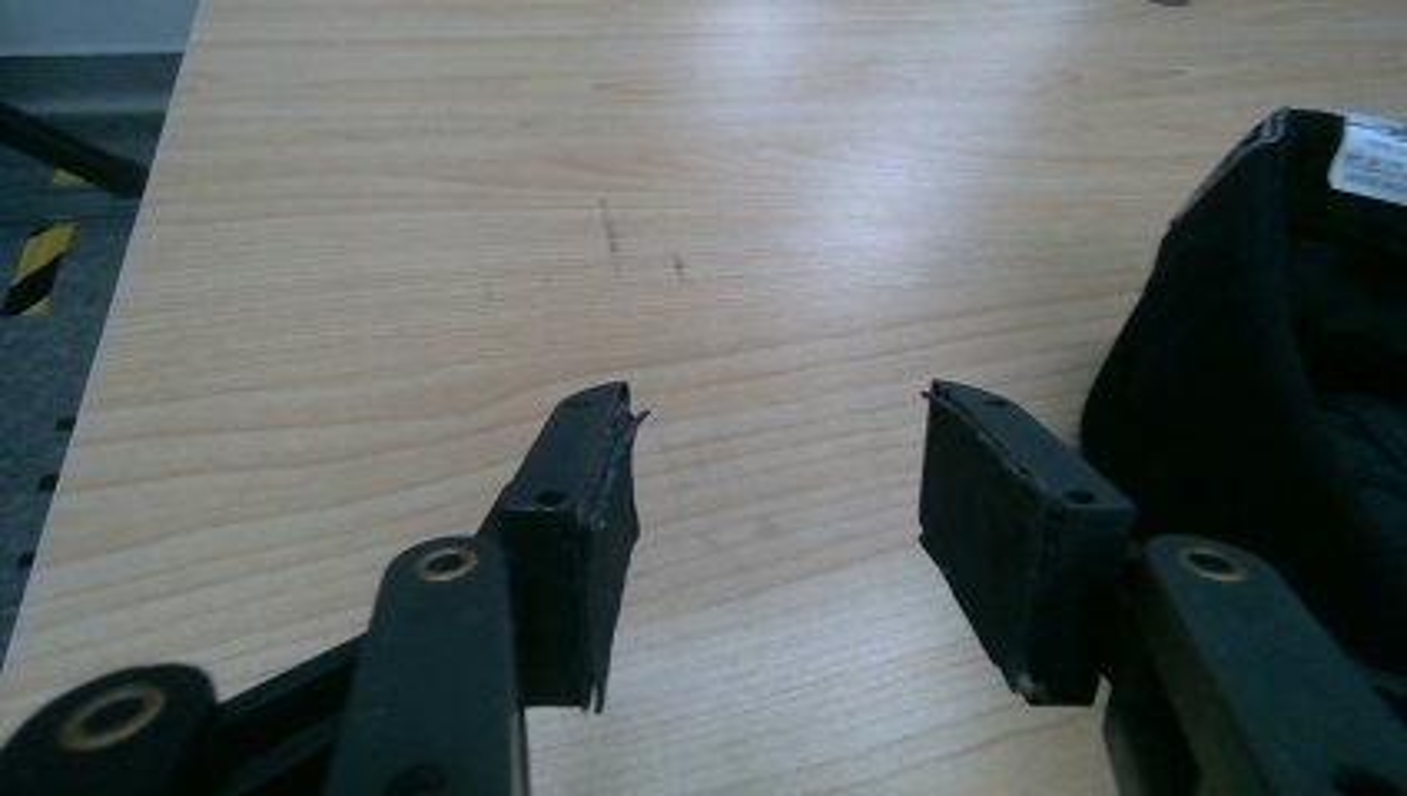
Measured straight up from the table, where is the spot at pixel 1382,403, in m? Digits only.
0.029
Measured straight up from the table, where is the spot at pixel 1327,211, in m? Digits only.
0.062
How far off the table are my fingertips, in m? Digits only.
0.072
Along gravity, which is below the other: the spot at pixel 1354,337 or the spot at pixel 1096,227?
spot at pixel 1096,227
